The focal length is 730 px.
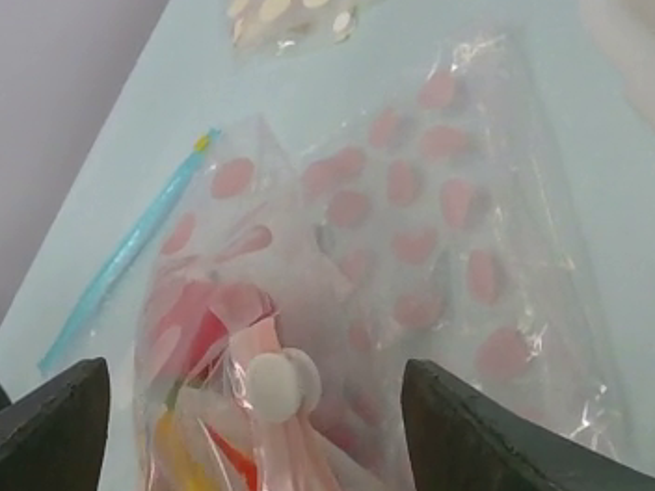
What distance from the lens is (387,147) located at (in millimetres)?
446

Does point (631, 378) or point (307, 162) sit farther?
point (307, 162)

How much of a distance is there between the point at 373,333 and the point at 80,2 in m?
0.622

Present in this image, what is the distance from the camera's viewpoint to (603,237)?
334 millimetres

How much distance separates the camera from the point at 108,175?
0.721 m

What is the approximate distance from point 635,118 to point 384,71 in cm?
17.5

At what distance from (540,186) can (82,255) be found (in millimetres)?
469

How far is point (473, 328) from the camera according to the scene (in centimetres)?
35.2

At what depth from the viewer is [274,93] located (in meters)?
0.562

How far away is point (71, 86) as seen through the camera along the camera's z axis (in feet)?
2.766

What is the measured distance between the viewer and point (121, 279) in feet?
1.994

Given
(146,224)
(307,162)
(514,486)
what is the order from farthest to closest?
(146,224) → (307,162) → (514,486)

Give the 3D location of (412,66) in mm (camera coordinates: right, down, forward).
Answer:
(51, -109, 466)

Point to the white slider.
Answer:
[281,384]

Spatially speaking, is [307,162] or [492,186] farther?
[307,162]

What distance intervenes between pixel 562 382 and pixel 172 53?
54.7 cm

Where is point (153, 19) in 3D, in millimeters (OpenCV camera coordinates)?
(-211, -270, 885)

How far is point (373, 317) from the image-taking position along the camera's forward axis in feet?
1.301
